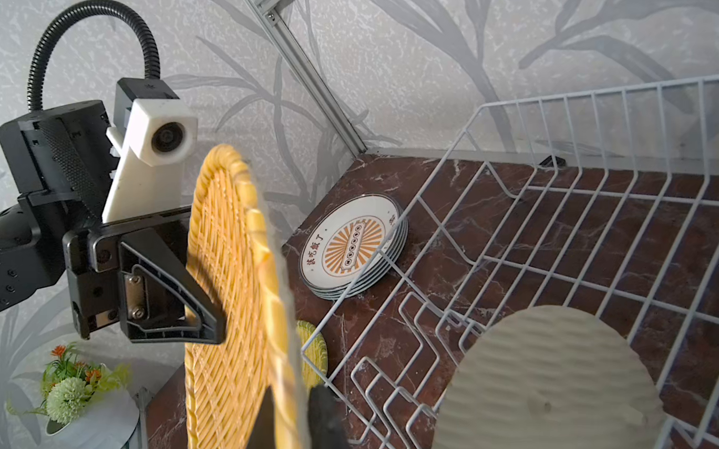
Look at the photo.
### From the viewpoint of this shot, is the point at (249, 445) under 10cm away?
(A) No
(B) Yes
B

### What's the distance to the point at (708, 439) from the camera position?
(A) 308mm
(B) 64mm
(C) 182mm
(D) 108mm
A

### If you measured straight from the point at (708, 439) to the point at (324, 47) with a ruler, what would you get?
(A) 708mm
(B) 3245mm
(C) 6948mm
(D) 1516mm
A

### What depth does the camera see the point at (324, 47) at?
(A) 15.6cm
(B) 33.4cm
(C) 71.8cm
C

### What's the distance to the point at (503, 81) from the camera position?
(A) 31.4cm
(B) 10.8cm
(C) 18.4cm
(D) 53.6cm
D

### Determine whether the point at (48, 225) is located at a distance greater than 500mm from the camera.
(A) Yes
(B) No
B

